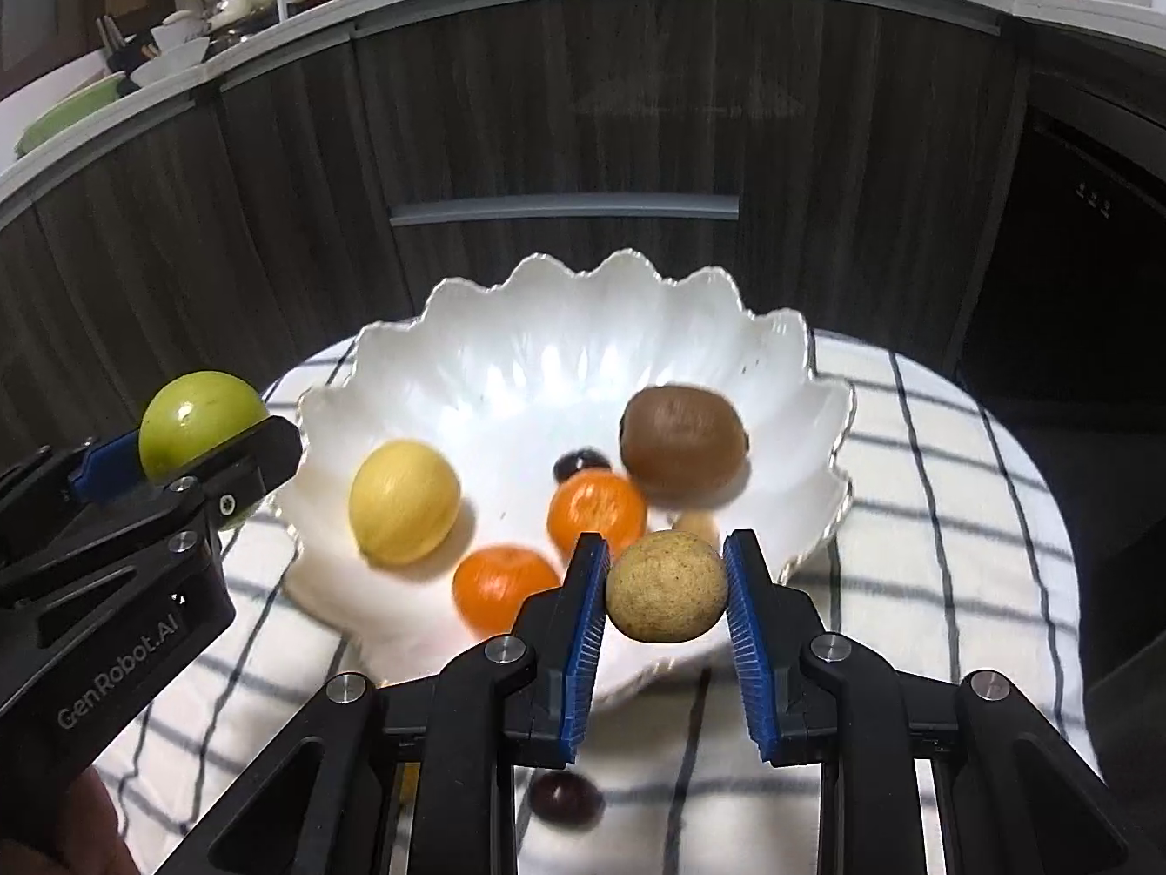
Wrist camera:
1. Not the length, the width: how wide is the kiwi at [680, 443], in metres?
approx. 0.062 m
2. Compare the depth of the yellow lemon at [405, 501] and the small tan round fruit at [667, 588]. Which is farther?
the yellow lemon
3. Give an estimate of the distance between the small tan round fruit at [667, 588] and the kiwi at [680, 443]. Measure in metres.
approx. 0.148 m
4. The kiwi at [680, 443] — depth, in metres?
approx. 0.250 m
